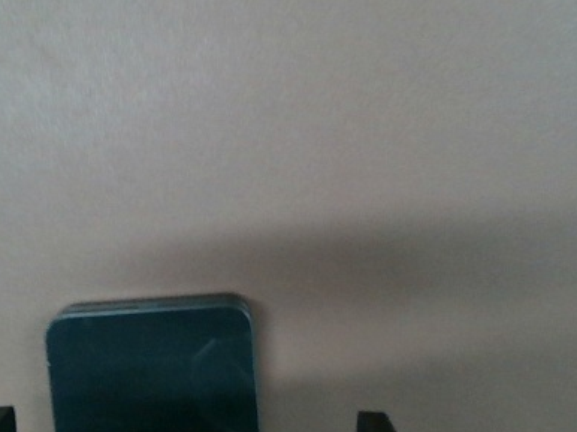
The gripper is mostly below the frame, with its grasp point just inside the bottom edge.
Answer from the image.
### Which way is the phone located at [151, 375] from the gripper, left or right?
left

